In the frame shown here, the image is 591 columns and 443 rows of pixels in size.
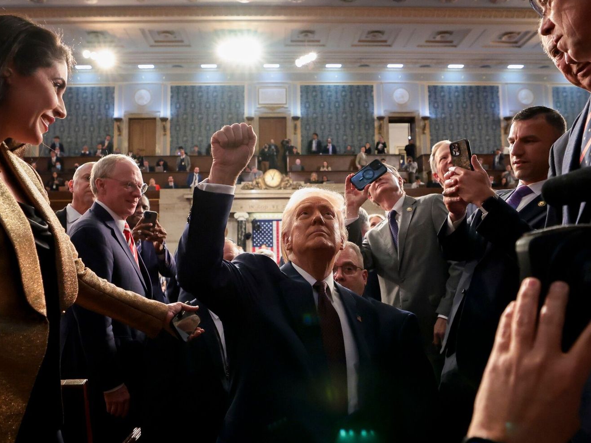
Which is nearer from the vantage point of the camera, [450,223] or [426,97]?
[450,223]

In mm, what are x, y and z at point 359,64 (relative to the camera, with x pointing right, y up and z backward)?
(1987, 4854, -14516)

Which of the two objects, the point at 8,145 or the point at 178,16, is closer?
the point at 8,145

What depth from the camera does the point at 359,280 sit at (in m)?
2.52

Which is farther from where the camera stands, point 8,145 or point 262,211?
point 262,211

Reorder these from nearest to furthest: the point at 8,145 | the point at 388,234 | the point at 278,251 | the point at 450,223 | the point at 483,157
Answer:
the point at 8,145
the point at 450,223
the point at 388,234
the point at 278,251
the point at 483,157

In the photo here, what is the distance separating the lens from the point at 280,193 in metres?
11.0

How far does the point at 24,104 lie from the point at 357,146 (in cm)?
1468

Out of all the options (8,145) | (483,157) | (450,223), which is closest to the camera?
(8,145)

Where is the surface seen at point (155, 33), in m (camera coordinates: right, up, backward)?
(-3.77, 5.06, -12.58)

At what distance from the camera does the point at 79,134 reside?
15.3 metres

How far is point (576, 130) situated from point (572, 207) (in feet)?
0.73

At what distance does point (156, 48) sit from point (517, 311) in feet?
47.7

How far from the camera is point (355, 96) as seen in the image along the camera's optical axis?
15505mm

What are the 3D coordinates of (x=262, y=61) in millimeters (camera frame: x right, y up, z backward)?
(-1030, 4916, -14441)

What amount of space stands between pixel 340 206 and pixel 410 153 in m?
13.3

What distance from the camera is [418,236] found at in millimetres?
2674

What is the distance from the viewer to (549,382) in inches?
19.0

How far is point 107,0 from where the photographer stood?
1098 centimetres

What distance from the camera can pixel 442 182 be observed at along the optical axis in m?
2.27

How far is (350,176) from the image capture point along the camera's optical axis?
9.24 feet

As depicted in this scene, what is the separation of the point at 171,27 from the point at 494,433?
1321 centimetres

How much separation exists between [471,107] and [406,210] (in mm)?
14138
